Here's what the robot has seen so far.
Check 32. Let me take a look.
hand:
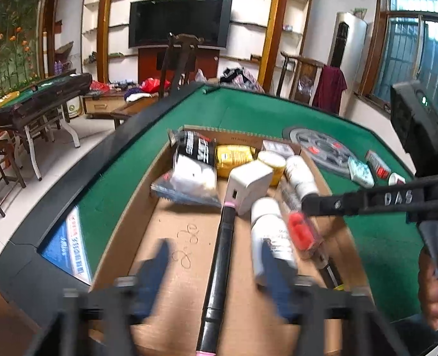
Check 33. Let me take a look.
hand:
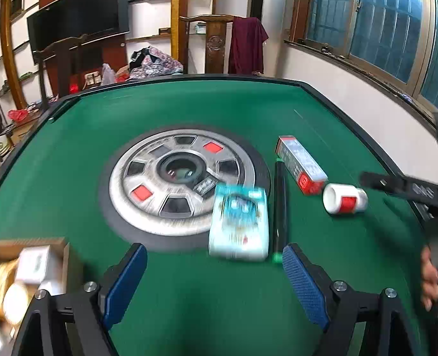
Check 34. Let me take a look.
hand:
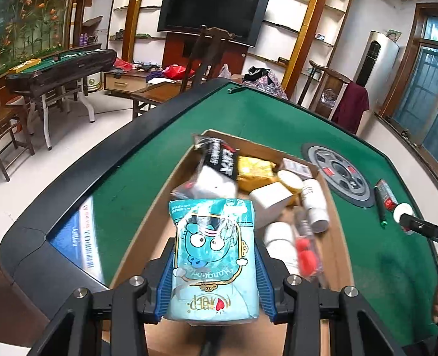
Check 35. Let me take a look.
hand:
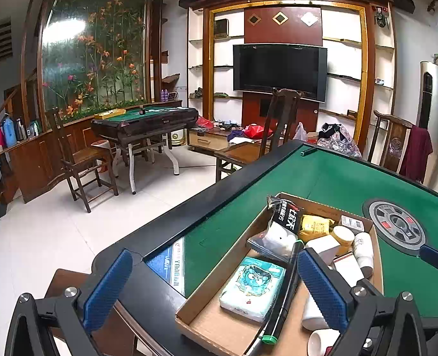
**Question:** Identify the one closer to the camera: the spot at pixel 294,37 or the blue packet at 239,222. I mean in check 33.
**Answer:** the blue packet at 239,222

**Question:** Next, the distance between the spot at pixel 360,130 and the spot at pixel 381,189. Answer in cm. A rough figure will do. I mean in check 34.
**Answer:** 192 centimetres

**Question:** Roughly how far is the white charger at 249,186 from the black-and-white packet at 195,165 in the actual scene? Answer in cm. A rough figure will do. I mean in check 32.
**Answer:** 6 centimetres

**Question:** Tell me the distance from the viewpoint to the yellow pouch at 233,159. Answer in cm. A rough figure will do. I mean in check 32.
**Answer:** 25 centimetres

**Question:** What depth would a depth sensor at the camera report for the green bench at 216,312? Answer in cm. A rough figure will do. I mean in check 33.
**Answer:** 14 centimetres

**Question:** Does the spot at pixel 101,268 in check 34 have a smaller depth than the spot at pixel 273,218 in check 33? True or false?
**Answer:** true

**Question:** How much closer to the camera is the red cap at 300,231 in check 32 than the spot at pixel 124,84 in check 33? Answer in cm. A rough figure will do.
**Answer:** 32 centimetres

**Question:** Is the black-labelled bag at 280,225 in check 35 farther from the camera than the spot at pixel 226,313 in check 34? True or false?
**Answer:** true

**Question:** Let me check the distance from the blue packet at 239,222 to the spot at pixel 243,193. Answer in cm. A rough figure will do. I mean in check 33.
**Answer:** 4 centimetres

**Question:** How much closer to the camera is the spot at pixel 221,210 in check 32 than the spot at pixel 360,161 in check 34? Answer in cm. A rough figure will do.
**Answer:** 31 centimetres

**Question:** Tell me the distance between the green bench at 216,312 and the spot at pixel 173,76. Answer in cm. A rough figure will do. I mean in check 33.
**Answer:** 61 centimetres

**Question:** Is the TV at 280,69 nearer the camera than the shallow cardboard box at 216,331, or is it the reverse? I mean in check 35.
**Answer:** the shallow cardboard box

